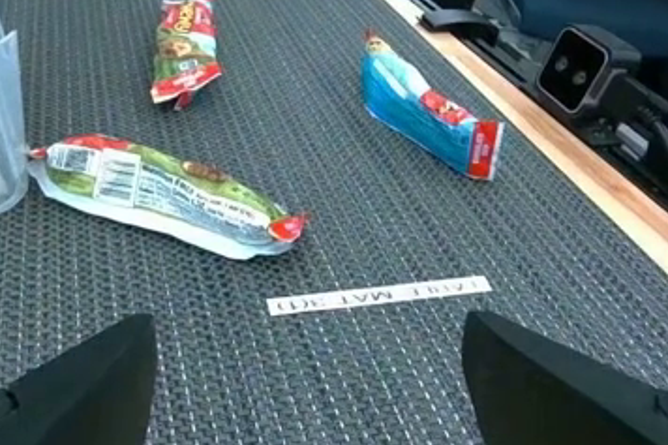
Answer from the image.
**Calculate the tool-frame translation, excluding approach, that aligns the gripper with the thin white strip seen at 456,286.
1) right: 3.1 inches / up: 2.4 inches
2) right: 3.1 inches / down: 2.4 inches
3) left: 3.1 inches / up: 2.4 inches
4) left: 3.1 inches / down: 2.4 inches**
2)

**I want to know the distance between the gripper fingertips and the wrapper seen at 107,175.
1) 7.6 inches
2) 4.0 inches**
1)

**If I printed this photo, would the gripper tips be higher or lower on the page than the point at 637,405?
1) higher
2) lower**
1)

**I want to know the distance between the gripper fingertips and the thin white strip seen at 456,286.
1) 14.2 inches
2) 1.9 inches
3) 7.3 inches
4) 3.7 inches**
3)

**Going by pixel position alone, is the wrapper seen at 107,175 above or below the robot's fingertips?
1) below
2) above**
2)

